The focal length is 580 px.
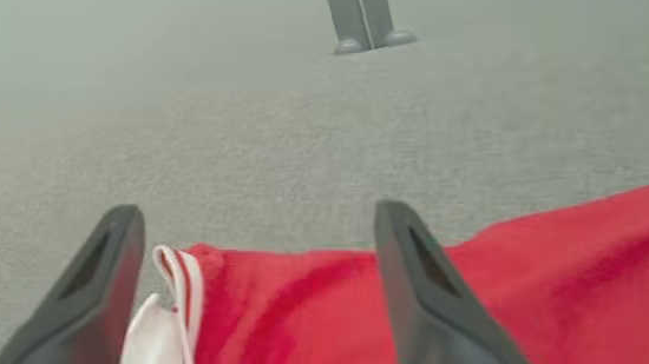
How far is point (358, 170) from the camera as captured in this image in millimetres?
318

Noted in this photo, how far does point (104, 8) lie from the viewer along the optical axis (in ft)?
2.701

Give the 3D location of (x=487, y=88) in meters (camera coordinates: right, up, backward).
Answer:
(0.091, 0.053, -0.349)

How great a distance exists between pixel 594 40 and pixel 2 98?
38.48 inches

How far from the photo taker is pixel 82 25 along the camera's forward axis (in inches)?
33.57

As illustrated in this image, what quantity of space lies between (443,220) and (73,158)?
11.58 inches

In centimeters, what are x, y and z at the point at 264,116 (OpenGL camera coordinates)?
(-4.1, 4.5, -39.6)

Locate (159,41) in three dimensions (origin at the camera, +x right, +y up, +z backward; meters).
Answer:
(-0.243, 0.208, -0.840)

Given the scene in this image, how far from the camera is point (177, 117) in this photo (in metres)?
0.432

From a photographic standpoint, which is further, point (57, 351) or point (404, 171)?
point (404, 171)

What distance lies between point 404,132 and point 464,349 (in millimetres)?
261

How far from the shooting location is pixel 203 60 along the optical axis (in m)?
0.846

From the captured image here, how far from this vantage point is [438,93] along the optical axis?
359 millimetres

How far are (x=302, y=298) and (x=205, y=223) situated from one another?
4.40 inches

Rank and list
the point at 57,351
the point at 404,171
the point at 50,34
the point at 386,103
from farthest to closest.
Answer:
the point at 50,34 > the point at 386,103 > the point at 404,171 > the point at 57,351

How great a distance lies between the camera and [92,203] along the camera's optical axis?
0.369 m

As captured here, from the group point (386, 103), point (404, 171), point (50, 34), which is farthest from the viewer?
point (50, 34)

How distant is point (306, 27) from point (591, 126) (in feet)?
1.752

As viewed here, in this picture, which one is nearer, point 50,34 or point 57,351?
point 57,351

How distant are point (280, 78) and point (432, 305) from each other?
0.369m

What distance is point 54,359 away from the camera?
0.070 metres

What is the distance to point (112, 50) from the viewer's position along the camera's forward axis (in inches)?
34.28
